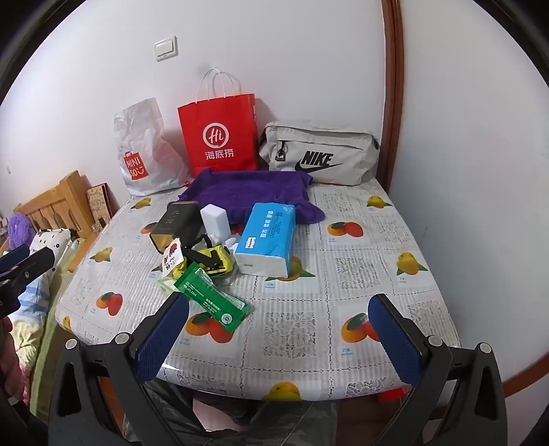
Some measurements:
**Is the surface at [416, 229] at less than 500 mm from the camera?
[A] Yes [B] No**
B

**From the camera, how far is the surface at [432, 266]?
[A] 515 mm [B] 823 mm [C] 322 mm**
A

**What distance is the surface at [241, 177] from the camera at?
[A] 385 mm [B] 1080 mm [C] 1809 mm [D] 645 mm**
D

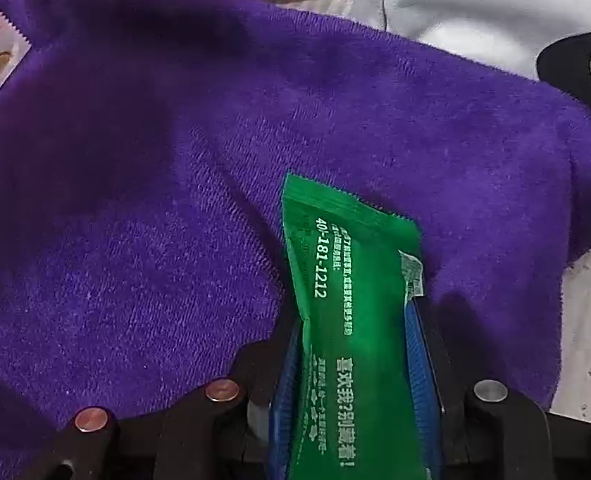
**Is the surface at [351, 393] at less than 60 mm from the camera?
[A] No [B] Yes**
A

**From the camera, how far is the surface at [511, 69]?
[A] 520 mm [B] 138 mm [C] 267 mm [D] 71 mm**
B

**What distance is the surface at [388, 354] from the camera at?
[A] 106 mm [B] 362 mm [C] 196 mm [D] 668 mm**
A

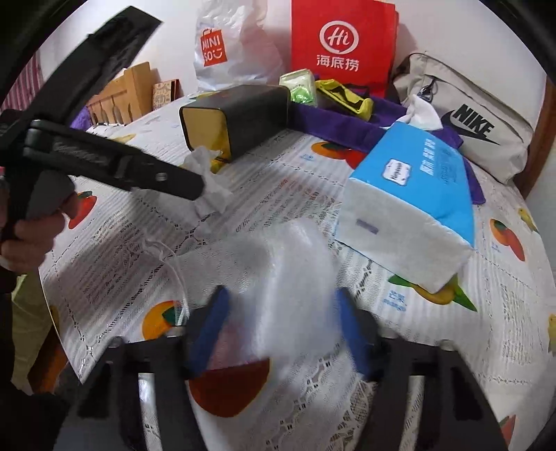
**Is the surface at [190, 228] at less than 330 mm from the camera?
[A] No [B] Yes**
B

**From the camera, how far is the surface at [425, 251]?
[A] 75 mm [B] 107 mm**
B

**What distance is the surface at [388, 268] from the camera at?
[A] 81 mm [B] 222 mm [C] 134 mm [D] 49 mm**
C

